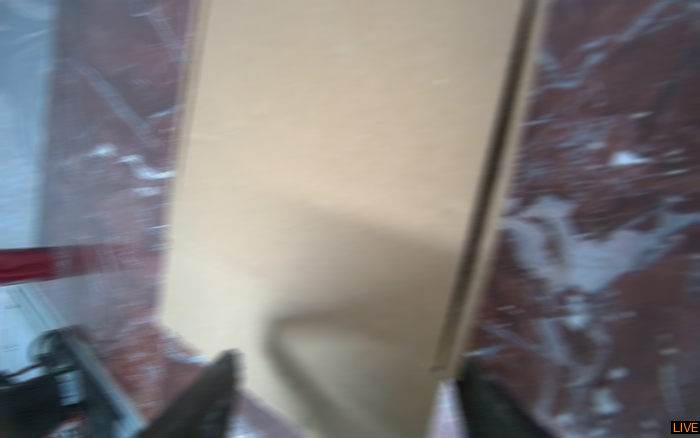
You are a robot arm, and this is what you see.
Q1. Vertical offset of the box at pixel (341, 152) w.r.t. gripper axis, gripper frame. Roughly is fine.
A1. Just 3 in up.

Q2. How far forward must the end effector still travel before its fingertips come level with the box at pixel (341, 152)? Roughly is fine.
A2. 1 in from the fingertips.

